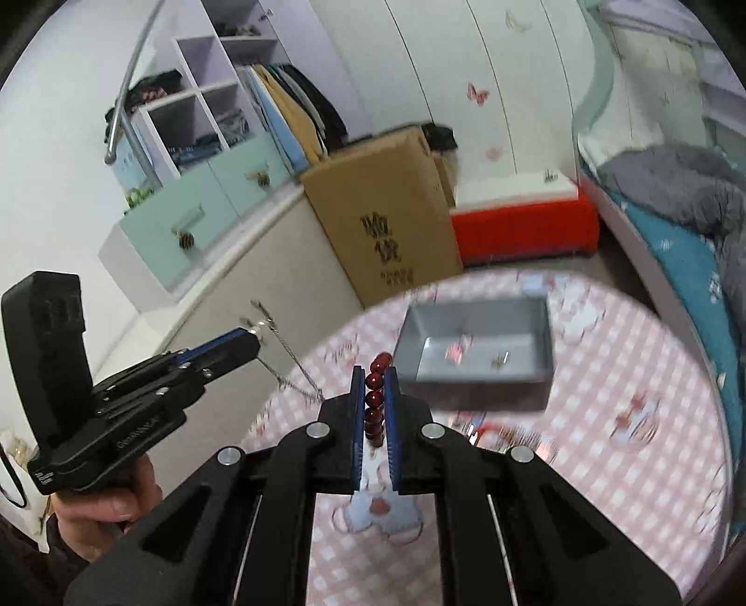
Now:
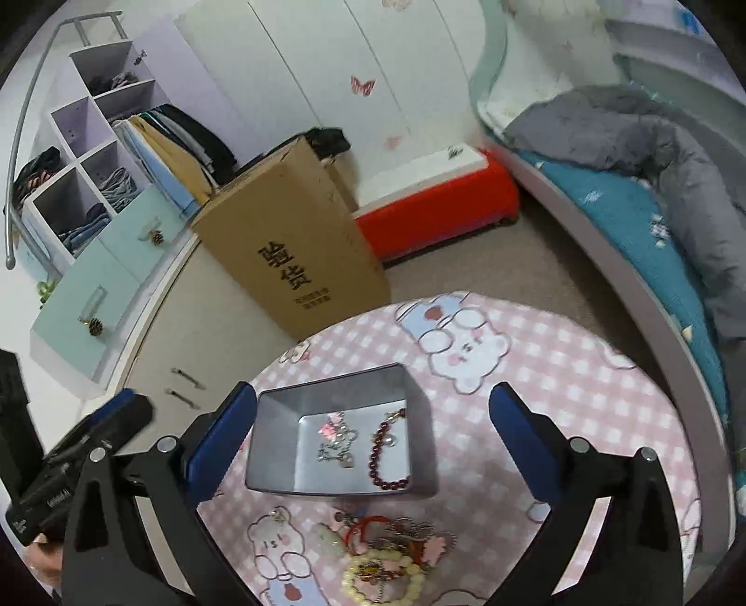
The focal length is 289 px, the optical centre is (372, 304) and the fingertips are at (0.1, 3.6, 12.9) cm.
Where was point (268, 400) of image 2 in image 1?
[415, 312]
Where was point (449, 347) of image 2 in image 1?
[560, 306]
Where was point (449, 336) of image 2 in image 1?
[560, 298]
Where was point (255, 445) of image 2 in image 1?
[402, 340]
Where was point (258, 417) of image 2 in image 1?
[406, 322]
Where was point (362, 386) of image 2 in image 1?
[499, 313]
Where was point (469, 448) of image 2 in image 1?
[571, 380]
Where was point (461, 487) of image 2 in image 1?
[565, 408]
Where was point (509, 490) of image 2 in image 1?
[599, 416]
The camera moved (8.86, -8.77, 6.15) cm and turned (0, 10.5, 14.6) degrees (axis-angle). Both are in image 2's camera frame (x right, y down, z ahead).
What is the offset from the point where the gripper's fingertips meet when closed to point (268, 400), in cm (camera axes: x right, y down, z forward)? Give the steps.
In image 1: (415, 312)
Lens distortion: too large to triangulate
Depth by eye ≈ 24.8 cm
Right of the camera ≈ -9.8 cm
Down from the camera ≈ 9.1 cm
From the fingertips = (right, down, depth) - fingertips = (-9.8, 9.1, 24.8) - (0.1, 3.6, 12.9) = (-9.9, 5.5, 11.9) cm
Would the fingertips close on that exact spot? no
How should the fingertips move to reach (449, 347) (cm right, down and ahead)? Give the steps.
In image 1: (560, 306)
Lens distortion: too large to triangulate
Depth by eye ≈ 26.6 cm
Right of the camera ≈ 7.4 cm
Down from the camera ≈ 4.2 cm
From the fingertips = (right, down, depth) - fingertips = (7.4, 4.2, 26.6) - (0.1, 3.6, 12.9) = (7.3, 0.6, 13.7) cm
Would the fingertips close on that exact spot? no
